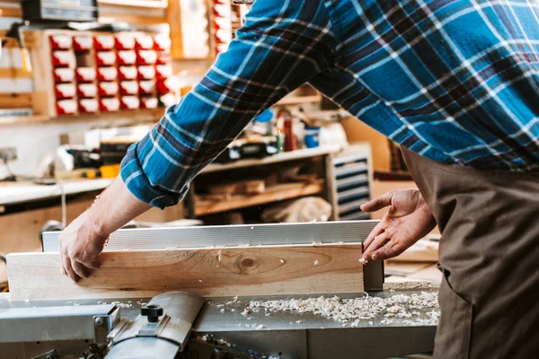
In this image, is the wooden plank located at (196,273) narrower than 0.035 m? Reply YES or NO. NO
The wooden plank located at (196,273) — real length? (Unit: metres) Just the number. 0.70
